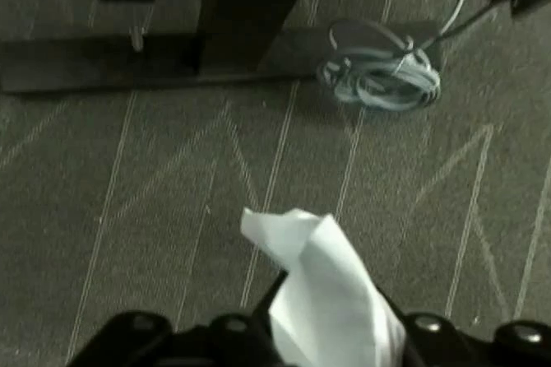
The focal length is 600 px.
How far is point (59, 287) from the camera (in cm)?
86.4
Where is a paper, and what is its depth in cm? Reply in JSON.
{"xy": [339, 332], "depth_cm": 12.1}
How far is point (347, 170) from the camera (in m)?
0.90
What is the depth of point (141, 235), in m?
0.87
